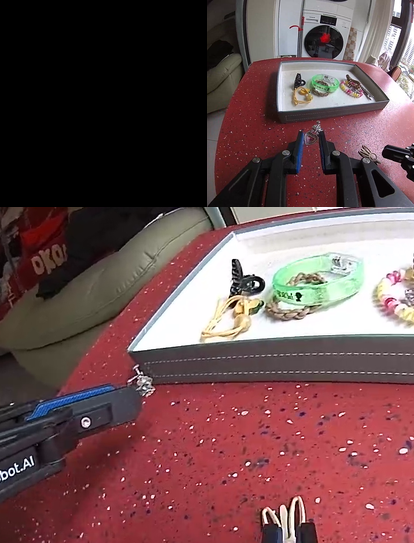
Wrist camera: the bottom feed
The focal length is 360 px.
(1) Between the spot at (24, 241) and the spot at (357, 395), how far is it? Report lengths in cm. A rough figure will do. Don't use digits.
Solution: two hundred thirteen centimetres
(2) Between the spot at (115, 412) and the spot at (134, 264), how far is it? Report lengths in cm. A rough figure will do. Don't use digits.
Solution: eighty-four centimetres
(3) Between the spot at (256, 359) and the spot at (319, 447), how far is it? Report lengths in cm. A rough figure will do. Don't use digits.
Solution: seven centimetres
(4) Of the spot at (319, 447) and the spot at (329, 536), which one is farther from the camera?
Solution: the spot at (319, 447)
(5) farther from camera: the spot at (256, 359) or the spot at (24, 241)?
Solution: the spot at (24, 241)
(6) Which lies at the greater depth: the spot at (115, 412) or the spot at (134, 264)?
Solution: the spot at (134, 264)
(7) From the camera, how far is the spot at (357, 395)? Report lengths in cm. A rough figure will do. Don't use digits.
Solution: nineteen centimetres
